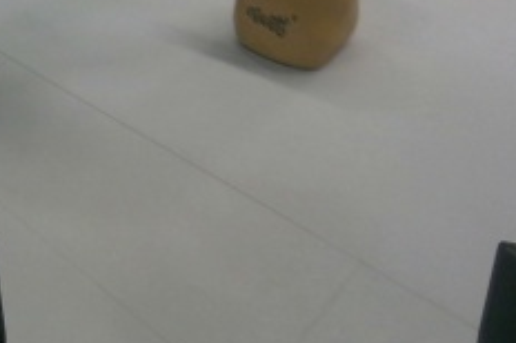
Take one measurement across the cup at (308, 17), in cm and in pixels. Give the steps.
True size ≈ 8.0 cm
Endpoints: (234, 17), (356, 17)
Size in the image = 356 − 234 = 122 px
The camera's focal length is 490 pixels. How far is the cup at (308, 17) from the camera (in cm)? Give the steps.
Depth = focal length × true size ÷ size in the image = 490 × 8.0 ÷ 122 = 32.1 cm
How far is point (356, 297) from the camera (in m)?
0.230
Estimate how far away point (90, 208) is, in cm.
27.9
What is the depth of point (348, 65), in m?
0.331
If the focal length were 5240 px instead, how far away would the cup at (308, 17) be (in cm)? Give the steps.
Depth = focal length × true size ÷ size in the image = 5240 × 8.0 ÷ 122 = 343.6 cm
